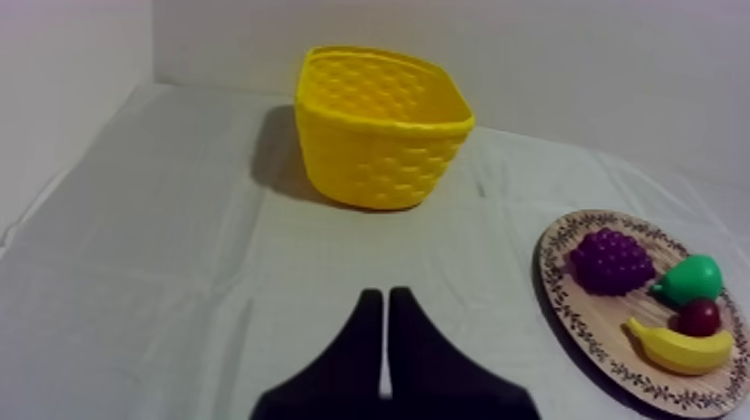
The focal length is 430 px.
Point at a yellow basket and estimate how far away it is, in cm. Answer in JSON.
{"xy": [388, 155], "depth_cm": 41.9}
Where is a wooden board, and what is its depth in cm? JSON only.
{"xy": [699, 397], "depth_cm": 31.1}
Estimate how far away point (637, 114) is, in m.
0.693
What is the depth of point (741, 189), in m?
0.778
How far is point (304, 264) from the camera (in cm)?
39.5
